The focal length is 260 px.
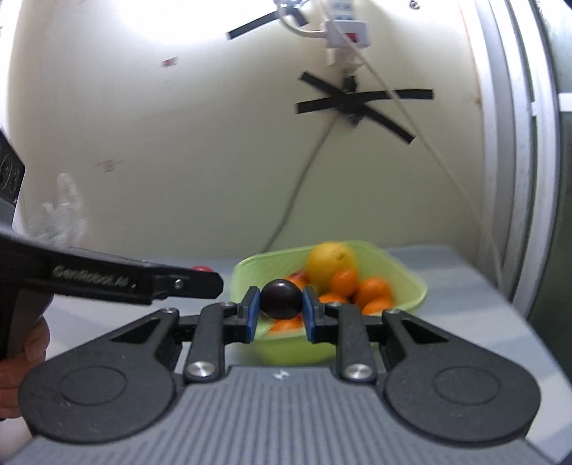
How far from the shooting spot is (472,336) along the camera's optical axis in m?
0.200

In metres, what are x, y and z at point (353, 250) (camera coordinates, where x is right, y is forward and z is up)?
(0.099, 0.346, -0.028)

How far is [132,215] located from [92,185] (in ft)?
0.486

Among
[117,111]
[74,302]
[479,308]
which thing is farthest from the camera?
[117,111]

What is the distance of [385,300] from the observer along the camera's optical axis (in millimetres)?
243

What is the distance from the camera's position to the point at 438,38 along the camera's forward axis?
0.318 m

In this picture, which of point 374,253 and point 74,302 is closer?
point 374,253

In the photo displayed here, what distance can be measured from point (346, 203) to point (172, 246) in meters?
0.362

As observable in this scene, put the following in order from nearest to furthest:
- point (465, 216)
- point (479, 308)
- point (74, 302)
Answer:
point (479, 308) → point (74, 302) → point (465, 216)

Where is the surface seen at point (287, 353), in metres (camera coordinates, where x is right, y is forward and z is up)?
(0.007, 0.200, -0.100)

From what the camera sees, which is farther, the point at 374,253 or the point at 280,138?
the point at 280,138

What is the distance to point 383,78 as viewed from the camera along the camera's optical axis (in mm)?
367

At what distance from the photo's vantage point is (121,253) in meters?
0.568

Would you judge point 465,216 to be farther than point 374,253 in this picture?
Yes

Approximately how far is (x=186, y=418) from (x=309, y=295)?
93 mm

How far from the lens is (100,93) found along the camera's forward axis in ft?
1.494

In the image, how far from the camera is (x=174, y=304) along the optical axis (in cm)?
34.8

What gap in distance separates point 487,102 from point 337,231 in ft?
1.226

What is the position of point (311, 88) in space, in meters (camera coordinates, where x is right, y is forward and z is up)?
(0.053, 0.395, 0.233)

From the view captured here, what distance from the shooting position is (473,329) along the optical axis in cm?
20.9

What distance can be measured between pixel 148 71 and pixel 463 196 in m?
0.656

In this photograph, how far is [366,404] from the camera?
43 mm

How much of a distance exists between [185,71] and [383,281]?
0.480m
